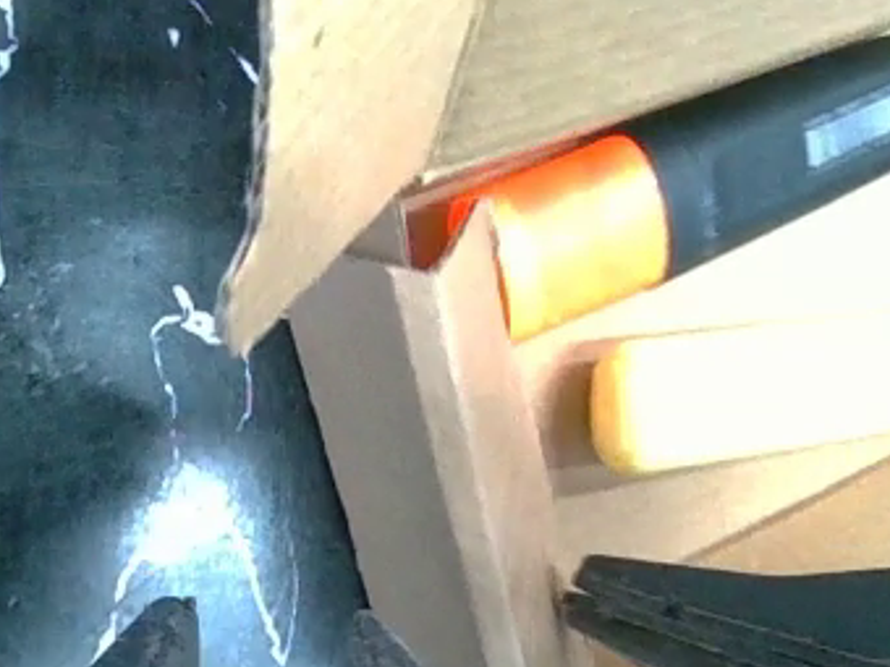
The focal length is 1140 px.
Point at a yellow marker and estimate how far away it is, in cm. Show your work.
Location: (820, 377)
Edges: (819, 320), (834, 442)
Size in the image = sqrt((834 - 819)^2 + (442 - 320)^2) = 123 px
Actual size: about 2.4 cm
Distance from the camera = focal length * actual size / size in the image = 1140 * 2.4 / 123 = 22.2 cm
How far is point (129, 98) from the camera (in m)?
0.17
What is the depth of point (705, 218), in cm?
19.1
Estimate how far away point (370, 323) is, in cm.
14.9
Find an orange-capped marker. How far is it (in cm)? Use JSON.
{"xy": [723, 153], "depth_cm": 19.1}
